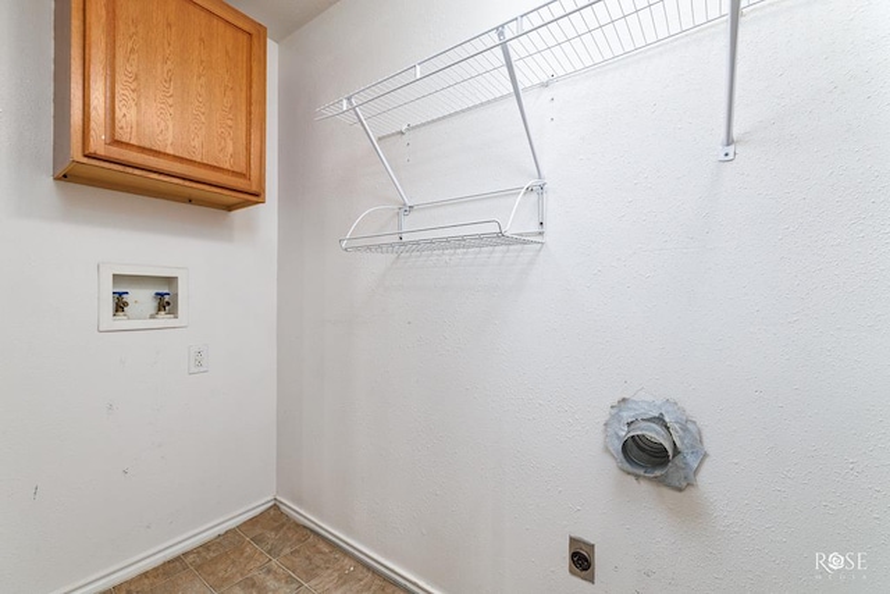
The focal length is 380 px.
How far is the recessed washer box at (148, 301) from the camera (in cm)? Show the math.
Edges: (98, 296), (188, 296)
Physical span: about 35.9 cm
Apparent span = 188 - 98 = 90 px
Depth = focal length * physical span / apparent span = 380 * 35.9 / 90 = 151.6 cm
